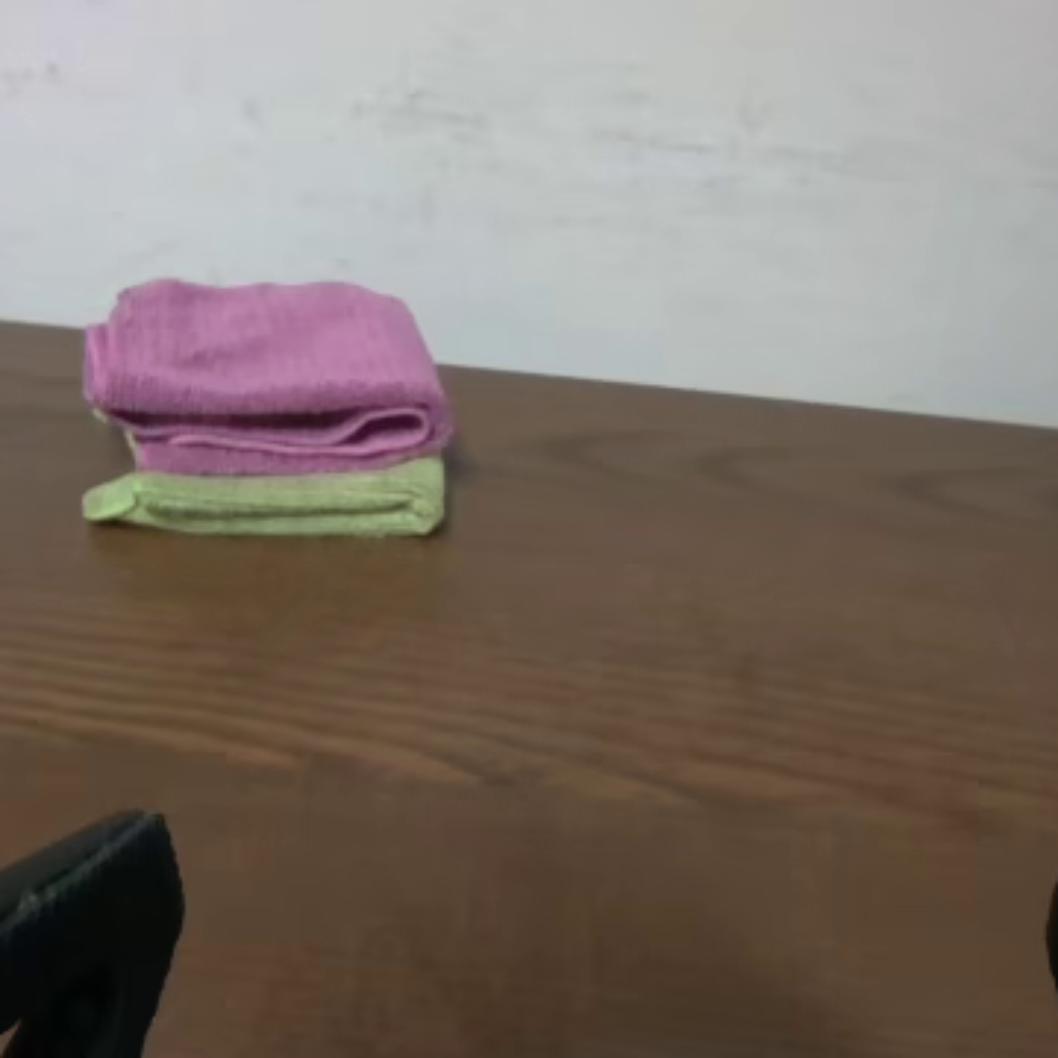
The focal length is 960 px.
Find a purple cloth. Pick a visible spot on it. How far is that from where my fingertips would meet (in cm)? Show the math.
Where the fingertips would meet: at (599, 869), depth ≈ 9.5 cm
Purple cloth: at (265, 377), depth ≈ 43.1 cm
Ahead = object depth - fingertip depth = 43.1 - 9.5 = 33.6 cm
Right of the fingertips ≈ -15.5 cm
Down from the fingertips ≈ -10.3 cm
Total distance = √(ahead² + right² + down²) = √(33.6² + (-15.5)² + (-10.3)²) = 38.4 cm
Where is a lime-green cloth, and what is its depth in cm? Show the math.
Position in the image: (377, 501)
Opposite edges: (83, 513), (441, 494)
Span in the image = √((441 - 83)² + (513 - 494)²) = 359 px
Real span ≈ 15.7 cm
Distance from the camera = focal length · real span / span in the image = 960 · 15.7 / 359 = 42.0 cm
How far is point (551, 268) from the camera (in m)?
0.602
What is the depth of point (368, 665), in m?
0.370
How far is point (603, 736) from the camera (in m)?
0.349
